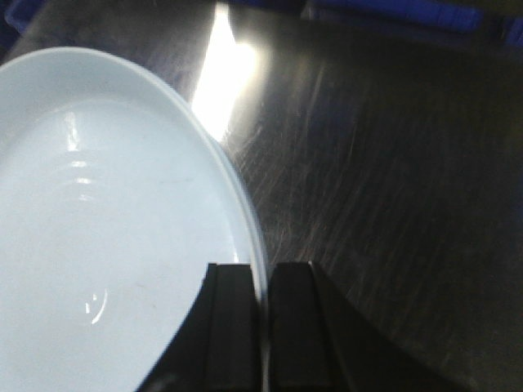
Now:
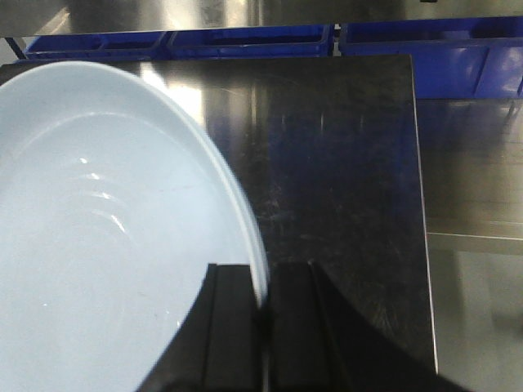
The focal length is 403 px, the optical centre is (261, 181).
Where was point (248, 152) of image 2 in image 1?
[433, 258]
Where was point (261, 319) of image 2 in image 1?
on the gripper
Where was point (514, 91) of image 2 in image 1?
out of view
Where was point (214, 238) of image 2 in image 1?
moved
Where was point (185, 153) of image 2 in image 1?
moved
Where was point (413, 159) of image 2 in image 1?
out of view
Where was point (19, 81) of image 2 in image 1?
moved
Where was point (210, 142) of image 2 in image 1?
moved
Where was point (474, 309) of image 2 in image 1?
out of view
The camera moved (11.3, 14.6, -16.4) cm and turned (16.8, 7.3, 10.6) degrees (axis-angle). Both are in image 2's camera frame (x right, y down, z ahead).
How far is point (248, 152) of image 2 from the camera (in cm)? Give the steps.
Match in image 1: (433, 258)
Lens distortion: small
Without the rotation = (433, 258) rotated by (-16.8, -7.3, -10.6) degrees = (410, 352)
Disparity in y = 352 - 152 = 200 px
Pixels from centre = 352 - 181 = 171 px
Depth = (focal length * move down - pixels from centre * move ahead) / disparity = (403 * 14.6 - 171 * (-16.4)) / 200 = (5883.8 - (-2804.4)) / 200 = 8688.2 / 200 = 43.4 cm
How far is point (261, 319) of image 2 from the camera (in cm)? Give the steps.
Match in image 1: it moves with the camera, so can't triangulate
Depth ~ 9.3 cm
